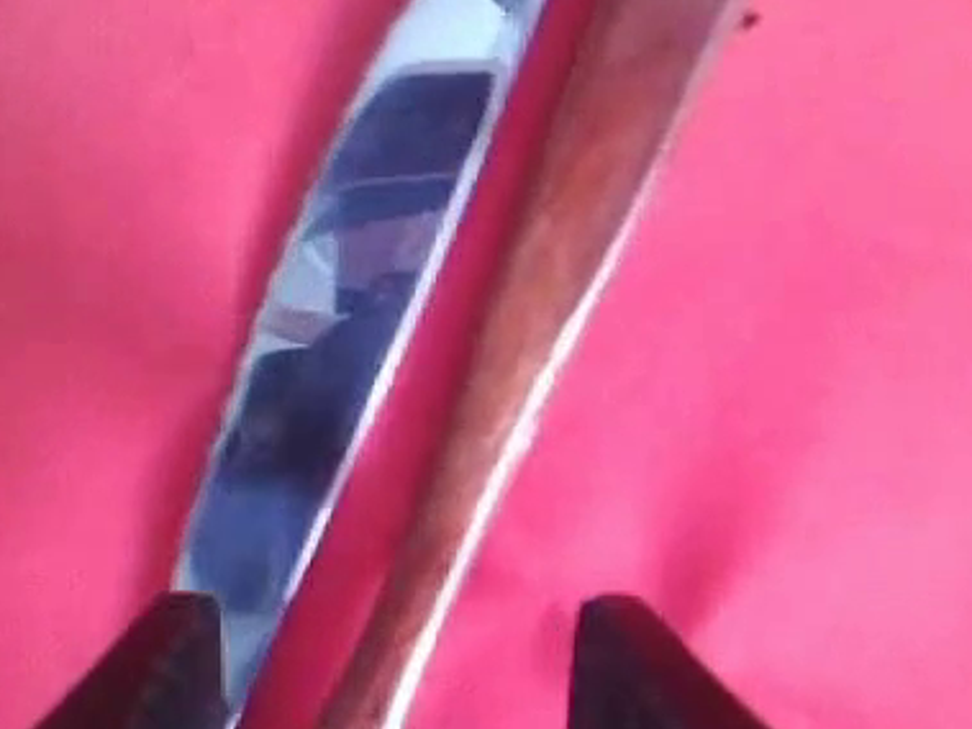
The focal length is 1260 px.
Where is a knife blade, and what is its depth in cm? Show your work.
Pixel: (370, 257)
Edges: (278, 259), (417, 318)
Apparent size = √((417 - 278)² + (318 - 259)²) = 151 px
Real size ≈ 1.7 cm
Distance from the camera = focal length × real size / apparent size = 1260 × 1.7 / 151 = 14.2 cm
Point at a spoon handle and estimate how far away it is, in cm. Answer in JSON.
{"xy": [575, 206], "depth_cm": 13.9}
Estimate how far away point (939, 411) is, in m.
0.141
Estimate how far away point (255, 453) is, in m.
0.144
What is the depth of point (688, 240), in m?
0.140
